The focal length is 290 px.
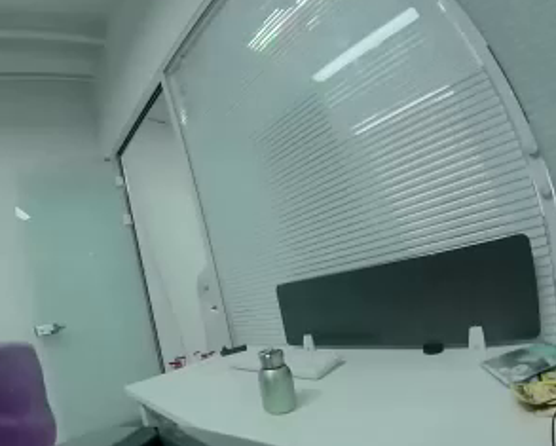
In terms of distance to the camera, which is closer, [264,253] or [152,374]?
[264,253]

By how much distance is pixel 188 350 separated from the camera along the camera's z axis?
228.3 centimetres

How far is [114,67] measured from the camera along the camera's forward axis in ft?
6.679

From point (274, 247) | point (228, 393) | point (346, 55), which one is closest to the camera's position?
point (228, 393)

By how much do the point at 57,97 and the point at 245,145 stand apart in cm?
209.9

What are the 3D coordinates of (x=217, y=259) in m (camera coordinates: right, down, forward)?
(-0.288, 0.172, 1.392)

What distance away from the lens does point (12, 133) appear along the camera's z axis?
167.2 cm

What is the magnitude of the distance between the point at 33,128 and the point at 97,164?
65.8cm

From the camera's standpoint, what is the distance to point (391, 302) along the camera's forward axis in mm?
848

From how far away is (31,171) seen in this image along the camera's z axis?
1.692m

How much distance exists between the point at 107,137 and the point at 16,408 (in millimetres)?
2545

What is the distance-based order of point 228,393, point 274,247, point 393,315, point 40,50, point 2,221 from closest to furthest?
point 228,393, point 393,315, point 274,247, point 2,221, point 40,50

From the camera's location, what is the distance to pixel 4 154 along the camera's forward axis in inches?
62.23

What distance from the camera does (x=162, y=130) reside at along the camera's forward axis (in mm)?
2736

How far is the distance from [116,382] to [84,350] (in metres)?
0.355

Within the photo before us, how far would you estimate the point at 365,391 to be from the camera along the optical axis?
0.595 meters

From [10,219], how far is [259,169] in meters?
1.807

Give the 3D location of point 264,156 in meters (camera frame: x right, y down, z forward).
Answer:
(-0.046, -0.264, 1.198)

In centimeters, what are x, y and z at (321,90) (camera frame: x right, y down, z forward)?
(16.4, -44.7, 102.7)

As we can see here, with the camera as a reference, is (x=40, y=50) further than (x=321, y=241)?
Yes

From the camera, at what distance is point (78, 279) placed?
1.691 metres

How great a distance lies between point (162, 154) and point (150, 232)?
809mm

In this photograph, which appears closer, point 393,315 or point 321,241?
point 393,315
